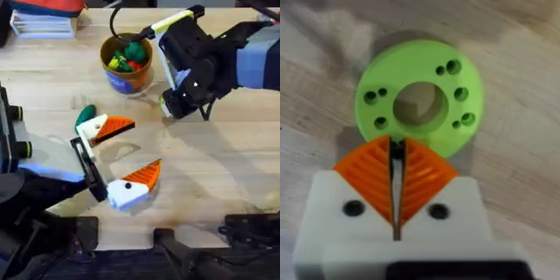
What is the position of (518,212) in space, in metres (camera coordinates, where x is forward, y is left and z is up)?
(0.266, -0.087, -0.065)

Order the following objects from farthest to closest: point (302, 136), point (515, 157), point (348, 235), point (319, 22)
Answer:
1. point (515, 157)
2. point (302, 136)
3. point (319, 22)
4. point (348, 235)

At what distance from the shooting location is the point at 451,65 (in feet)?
0.65

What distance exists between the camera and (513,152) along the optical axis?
244 mm

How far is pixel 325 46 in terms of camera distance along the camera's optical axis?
0.19m

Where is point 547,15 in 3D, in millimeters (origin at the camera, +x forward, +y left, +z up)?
(210, -90, 89)

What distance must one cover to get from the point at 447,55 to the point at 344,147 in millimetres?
101

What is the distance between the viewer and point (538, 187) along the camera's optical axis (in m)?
0.26

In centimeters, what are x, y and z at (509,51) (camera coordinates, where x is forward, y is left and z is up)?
(21.4, -6.4, 6.4)

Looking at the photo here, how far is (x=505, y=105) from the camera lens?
228 mm

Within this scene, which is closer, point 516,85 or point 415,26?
point 415,26

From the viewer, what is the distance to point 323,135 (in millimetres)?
209

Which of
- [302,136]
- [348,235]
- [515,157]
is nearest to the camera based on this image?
[348,235]

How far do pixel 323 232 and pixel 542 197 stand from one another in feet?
0.69

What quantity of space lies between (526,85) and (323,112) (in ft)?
0.51

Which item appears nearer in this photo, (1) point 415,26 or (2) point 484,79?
(1) point 415,26

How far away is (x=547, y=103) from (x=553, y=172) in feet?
0.20

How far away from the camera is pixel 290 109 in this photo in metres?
0.20

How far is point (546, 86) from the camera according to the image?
22.9 cm

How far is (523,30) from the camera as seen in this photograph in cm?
21.1

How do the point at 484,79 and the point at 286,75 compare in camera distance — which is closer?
the point at 286,75

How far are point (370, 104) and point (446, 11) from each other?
0.08m

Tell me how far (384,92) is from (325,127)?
54 mm
